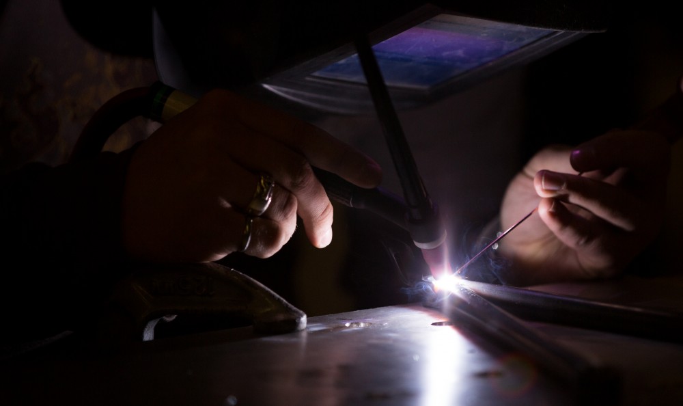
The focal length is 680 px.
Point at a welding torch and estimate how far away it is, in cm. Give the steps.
Location: (374, 198)
Endpoints: (157, 85), (446, 233)
Apparent span = √((446 - 157)² + (233 - 85)²) = 325 px
Actual span ≈ 20.0 cm
Distance from the camera = focal length × actual span / apparent span = 680 × 20.0 / 325 = 41.8 cm
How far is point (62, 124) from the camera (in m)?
0.606
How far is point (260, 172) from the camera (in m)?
0.412
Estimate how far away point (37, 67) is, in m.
0.605
